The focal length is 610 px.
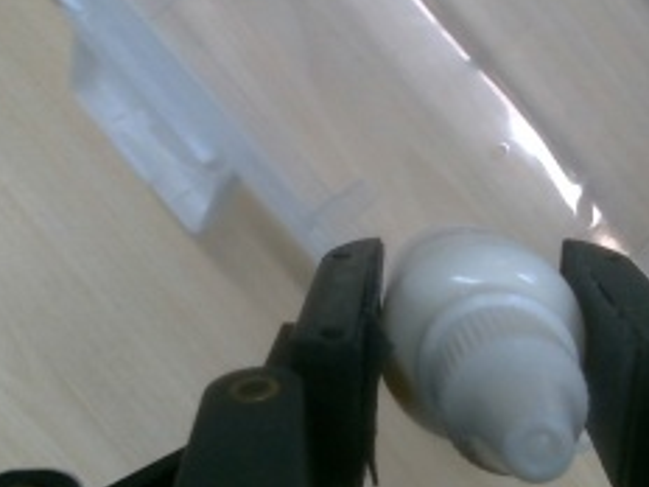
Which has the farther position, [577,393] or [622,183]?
[622,183]

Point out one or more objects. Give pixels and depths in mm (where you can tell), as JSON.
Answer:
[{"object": "small clear latch", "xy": [149, 121]}, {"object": "small white bottle", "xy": [490, 345], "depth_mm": 72}]

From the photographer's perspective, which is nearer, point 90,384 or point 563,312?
point 563,312

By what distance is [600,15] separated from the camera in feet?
0.818

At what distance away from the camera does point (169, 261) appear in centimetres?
27.9

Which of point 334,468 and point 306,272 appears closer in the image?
point 334,468

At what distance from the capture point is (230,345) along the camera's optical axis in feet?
0.909

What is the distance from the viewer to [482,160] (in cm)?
25.9

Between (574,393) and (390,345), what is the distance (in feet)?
0.091

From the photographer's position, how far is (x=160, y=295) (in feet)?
0.919

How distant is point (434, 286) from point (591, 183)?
199 mm

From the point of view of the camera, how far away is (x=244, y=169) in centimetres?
17.6

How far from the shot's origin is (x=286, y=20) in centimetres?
26.7

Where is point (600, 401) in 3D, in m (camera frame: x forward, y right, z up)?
(0.080, 0.038, -0.022)

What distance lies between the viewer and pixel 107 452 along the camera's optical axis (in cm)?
28.7

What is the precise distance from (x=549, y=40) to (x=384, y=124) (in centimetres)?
8.0

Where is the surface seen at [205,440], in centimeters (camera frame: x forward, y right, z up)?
(6.3, -1.2, -2.0)

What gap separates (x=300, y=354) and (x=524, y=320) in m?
0.028
